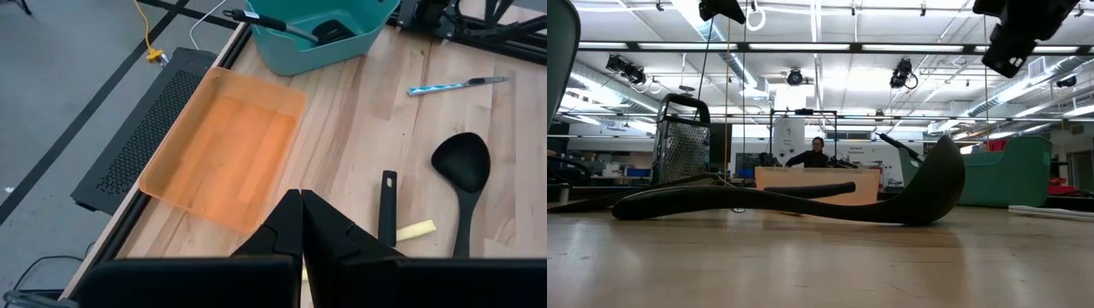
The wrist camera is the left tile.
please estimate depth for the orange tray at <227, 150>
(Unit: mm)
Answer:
501 mm.
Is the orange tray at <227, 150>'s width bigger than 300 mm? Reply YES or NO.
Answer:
NO.
